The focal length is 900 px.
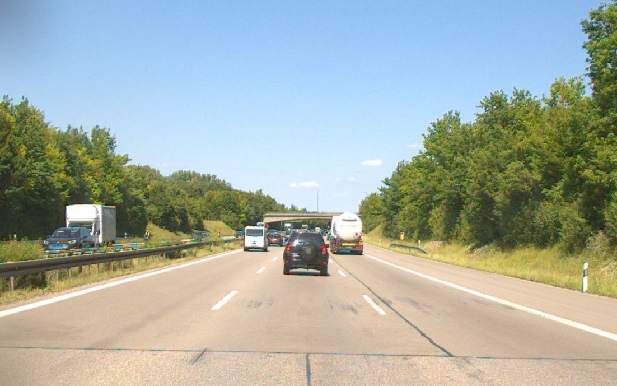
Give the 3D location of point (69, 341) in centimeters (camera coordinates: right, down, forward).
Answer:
(-319, 189, 1207)

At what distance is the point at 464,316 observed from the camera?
17.5m

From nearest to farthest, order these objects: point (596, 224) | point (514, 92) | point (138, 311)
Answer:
point (138, 311) → point (596, 224) → point (514, 92)

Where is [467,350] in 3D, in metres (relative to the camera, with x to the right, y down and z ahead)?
(2.13, 2.02, 12.05)

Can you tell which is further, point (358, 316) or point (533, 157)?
point (533, 157)

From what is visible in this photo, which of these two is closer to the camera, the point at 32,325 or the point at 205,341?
the point at 205,341

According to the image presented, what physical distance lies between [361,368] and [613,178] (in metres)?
35.7

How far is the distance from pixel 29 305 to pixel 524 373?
1108 cm

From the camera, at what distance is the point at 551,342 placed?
1334cm

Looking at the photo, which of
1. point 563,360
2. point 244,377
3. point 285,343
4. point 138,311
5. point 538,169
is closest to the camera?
point 244,377

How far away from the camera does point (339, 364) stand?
33.9 ft

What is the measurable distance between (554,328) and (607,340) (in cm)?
191

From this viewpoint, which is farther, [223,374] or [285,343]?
[285,343]

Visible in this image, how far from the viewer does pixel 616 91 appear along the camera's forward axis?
4827 cm

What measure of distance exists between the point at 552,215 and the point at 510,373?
43.2 m

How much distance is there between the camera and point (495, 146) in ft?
211

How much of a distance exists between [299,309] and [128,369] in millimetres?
8447

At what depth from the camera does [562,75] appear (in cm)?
7017

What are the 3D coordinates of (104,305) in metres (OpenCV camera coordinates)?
(-4.04, 2.14, 17.95)

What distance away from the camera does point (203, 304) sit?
61.7 ft

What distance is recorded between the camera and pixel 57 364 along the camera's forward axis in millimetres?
10116

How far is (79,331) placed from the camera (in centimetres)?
1339

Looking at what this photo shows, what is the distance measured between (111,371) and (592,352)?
6469 mm
